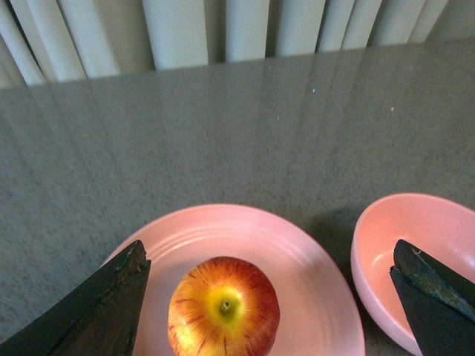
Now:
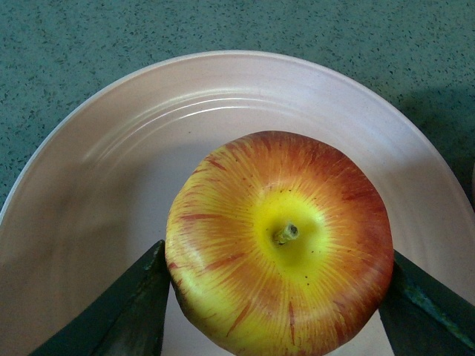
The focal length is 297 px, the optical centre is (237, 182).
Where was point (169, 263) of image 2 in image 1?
[170, 326]
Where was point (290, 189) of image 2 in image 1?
[226, 285]
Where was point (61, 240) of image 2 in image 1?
hidden
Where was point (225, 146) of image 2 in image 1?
[197, 266]
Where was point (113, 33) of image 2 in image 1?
[132, 194]
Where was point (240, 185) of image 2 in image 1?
[202, 285]
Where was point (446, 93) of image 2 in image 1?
[344, 211]
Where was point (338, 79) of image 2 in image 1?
[266, 216]
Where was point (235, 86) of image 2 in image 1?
[207, 224]
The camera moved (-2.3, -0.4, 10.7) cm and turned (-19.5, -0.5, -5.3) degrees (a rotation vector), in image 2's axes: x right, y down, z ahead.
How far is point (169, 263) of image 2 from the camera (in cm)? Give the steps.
Same point in image 1: (170, 326)
Lens distortion: small
With the camera's turn undone = (170, 326) rotated by (19.5, 0.5, 5.3) degrees = (171, 209)
Shift in y = 209 - 263 = -54 px
Pixels from centre = 209 - 182 = 27 px
Depth = (focal length * move down - pixels from centre * move ahead) / shift = (297 * (-0.4) - 27 * 10.7) / (-54) = (-118.8 - 288.9) / (-54) = -407.7 / (-54) = 7.5 cm
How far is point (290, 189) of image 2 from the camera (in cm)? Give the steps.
Same point in image 1: (226, 285)
Lens distortion: small
With the camera's turn undone = (226, 285) rotated by (19.5, 0.5, 5.3) degrees = (225, 179)
Shift in x = 225 - 290 = -65 px
Pixels from centre = 225 - 237 = -12 px
Depth = (focal length * move right - pixels from centre * move ahead) / shift = (297 * (-2.3) - (-12) * 10.7) / (-65) = (-683.1 - (-128.4)) / (-65) = -554.7 / (-65) = 8.5 cm
